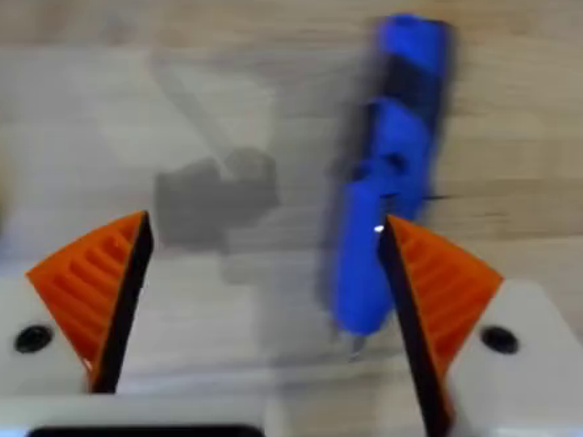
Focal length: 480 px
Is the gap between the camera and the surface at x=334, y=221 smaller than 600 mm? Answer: yes
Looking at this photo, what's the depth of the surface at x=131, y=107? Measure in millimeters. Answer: 306 mm
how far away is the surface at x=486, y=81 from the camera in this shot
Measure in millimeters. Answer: 343 mm
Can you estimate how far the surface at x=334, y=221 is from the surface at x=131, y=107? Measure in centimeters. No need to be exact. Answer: 16 cm
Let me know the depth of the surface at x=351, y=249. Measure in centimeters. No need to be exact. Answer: 31 cm
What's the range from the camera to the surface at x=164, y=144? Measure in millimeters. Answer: 314 mm
